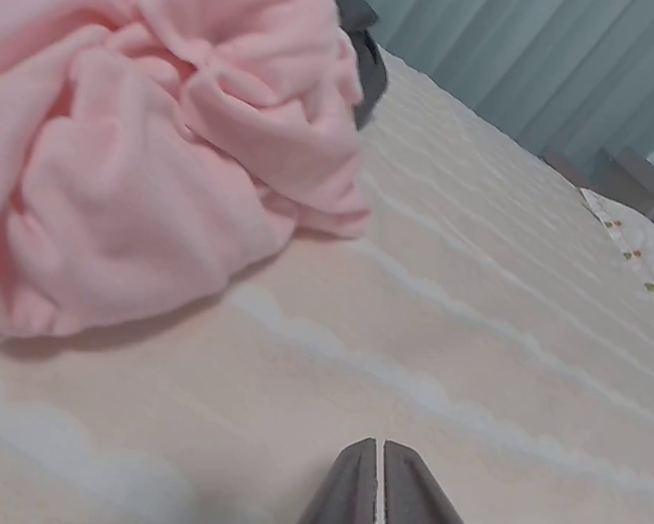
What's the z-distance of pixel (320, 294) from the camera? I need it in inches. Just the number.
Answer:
6.7
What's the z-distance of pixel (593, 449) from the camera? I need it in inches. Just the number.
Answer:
7.3
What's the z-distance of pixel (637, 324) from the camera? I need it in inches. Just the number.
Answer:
16.3
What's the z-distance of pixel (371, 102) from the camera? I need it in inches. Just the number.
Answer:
13.2
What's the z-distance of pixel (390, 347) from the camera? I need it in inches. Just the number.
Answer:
6.6
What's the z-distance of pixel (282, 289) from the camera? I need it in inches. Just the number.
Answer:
6.3
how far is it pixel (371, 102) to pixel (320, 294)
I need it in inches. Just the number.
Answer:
9.3
